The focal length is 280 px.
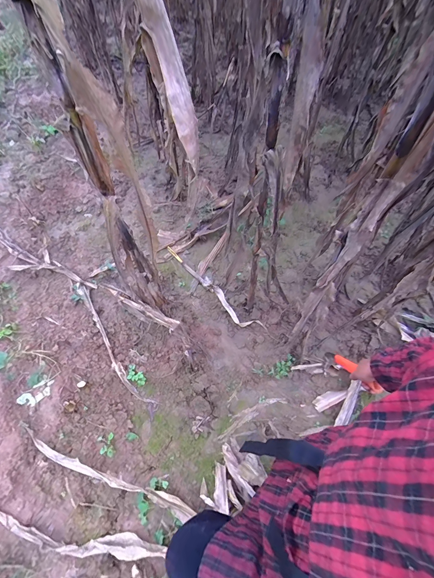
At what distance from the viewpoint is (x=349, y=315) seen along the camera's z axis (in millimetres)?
1444

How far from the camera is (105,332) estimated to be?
1323 millimetres

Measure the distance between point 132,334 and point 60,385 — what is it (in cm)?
35.5

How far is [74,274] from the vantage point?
4.832 feet

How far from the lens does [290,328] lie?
1.358 m

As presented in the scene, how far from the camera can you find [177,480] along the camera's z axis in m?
1.040

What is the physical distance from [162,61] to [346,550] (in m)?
0.582

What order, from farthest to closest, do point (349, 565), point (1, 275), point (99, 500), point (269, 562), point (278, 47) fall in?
point (1, 275) > point (99, 500) > point (278, 47) > point (269, 562) > point (349, 565)

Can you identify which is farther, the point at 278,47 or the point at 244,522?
the point at 278,47

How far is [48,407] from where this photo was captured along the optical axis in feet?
3.790

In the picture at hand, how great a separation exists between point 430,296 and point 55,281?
2082 mm

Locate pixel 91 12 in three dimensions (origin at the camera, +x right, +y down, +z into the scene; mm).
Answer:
(-889, -1952, 2043)

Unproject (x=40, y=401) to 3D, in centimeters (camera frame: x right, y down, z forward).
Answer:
(-73.6, 47.4, 116.3)

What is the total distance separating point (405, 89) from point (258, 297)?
93.0 cm

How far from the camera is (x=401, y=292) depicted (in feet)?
3.457

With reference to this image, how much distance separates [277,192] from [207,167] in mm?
1401

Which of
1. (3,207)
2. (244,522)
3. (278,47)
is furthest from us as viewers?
(3,207)

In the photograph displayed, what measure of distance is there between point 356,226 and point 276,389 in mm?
845

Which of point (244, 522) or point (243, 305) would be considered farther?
point (243, 305)

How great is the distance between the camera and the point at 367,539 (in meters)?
0.200

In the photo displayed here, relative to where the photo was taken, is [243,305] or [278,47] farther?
[243,305]

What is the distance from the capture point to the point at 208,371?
1.233m

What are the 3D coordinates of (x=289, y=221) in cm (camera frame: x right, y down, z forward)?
(47.5, -43.9, 183.4)
